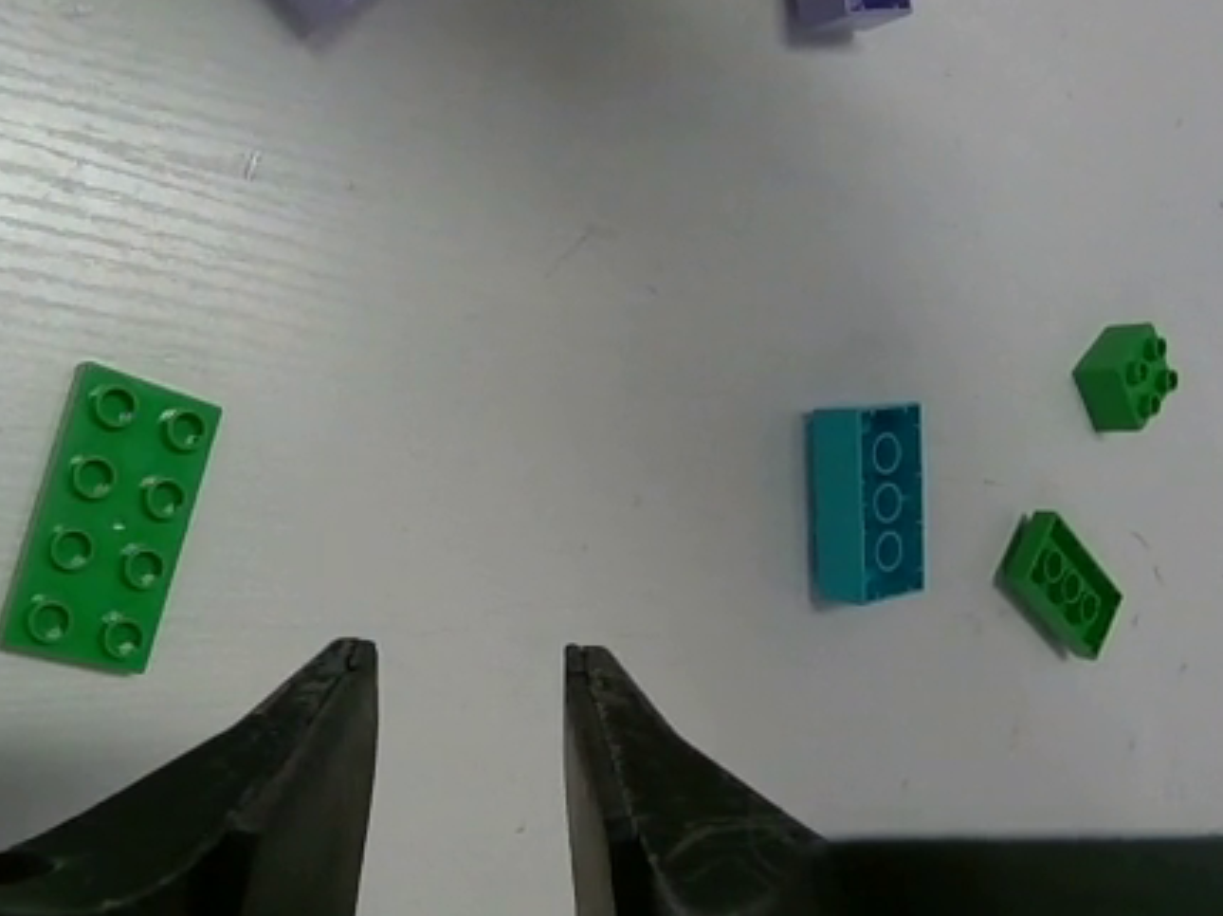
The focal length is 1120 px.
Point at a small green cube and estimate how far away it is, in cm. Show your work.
Pixel: (1127, 376)
Endpoints: (1107, 328), (1145, 423)
Size in pixels = √((1145 − 1107)² + (423 − 328)²) = 102 px
Physical size ≈ 4.2 cm
Depth = focal length × physical size ÷ size in pixels = 1120 × 4.2 ÷ 102 = 46.1 cm
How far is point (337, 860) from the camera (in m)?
0.113
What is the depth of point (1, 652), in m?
0.242
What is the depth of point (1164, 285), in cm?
48.5
